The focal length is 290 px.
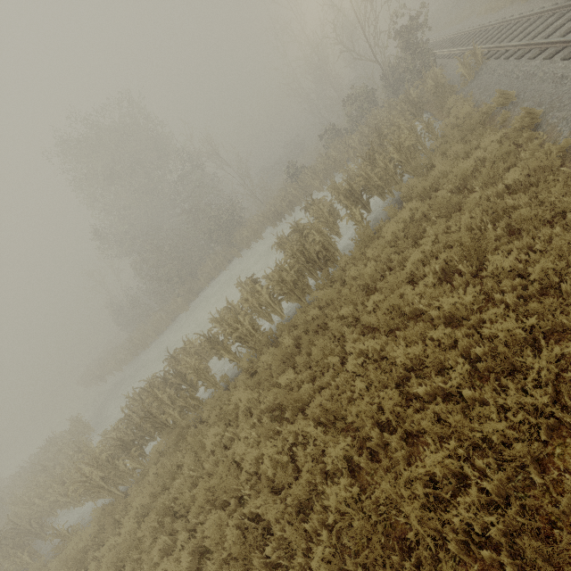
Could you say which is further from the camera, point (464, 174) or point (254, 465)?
point (464, 174)

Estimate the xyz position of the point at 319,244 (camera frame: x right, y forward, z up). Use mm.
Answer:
(1244, 10336, 1470)

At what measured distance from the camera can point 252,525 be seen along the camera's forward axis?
209 inches

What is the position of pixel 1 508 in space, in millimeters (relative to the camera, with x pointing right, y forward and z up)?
(-20077, 20172, -15728)

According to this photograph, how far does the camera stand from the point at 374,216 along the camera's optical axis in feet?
38.4

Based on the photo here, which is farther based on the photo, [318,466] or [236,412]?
[236,412]

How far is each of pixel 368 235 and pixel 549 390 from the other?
687 cm

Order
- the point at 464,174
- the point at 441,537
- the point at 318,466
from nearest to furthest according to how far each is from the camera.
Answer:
1. the point at 441,537
2. the point at 318,466
3. the point at 464,174

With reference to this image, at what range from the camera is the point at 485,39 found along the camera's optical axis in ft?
49.5

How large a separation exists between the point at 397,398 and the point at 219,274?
2485cm

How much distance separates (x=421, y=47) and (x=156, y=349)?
29293 mm

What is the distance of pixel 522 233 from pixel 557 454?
13.1 ft

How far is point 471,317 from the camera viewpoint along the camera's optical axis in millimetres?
4996

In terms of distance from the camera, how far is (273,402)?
752 cm

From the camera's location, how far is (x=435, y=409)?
4.43 meters

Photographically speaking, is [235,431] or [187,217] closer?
[235,431]

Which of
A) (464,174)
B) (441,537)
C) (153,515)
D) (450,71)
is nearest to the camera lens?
(441,537)

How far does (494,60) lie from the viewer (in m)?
12.0

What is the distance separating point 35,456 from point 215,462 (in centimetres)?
2563

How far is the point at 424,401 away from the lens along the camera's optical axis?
4918 mm

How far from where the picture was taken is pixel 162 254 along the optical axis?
93.2 ft

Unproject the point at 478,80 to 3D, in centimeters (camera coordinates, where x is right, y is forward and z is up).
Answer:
(821, 1213, 870)
